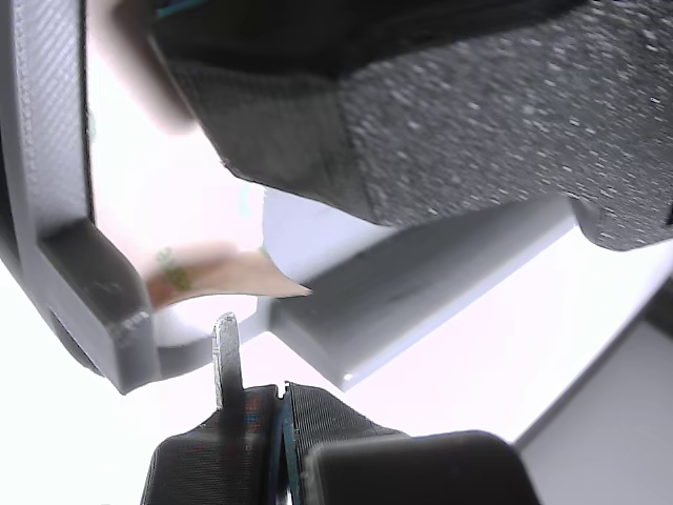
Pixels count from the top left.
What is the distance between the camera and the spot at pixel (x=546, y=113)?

72 mm

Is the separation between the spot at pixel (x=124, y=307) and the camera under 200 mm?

yes

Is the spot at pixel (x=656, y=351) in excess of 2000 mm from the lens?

no

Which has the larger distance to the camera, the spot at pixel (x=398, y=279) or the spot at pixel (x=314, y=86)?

the spot at pixel (x=398, y=279)

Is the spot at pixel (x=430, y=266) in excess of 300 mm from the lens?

no

